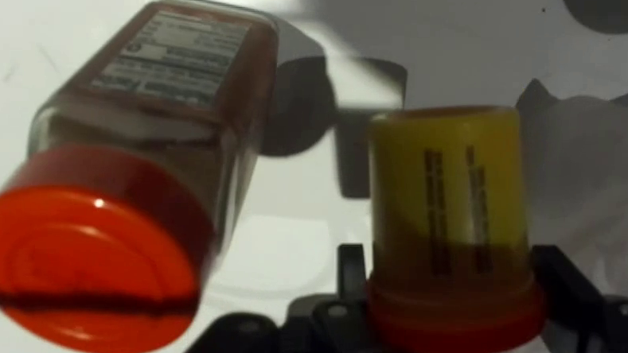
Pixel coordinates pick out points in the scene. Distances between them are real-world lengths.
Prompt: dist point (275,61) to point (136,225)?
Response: Roughly 9.8 cm.

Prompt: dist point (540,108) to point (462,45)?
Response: Roughly 3.6 cm.

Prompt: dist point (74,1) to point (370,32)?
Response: Roughly 9.7 cm.

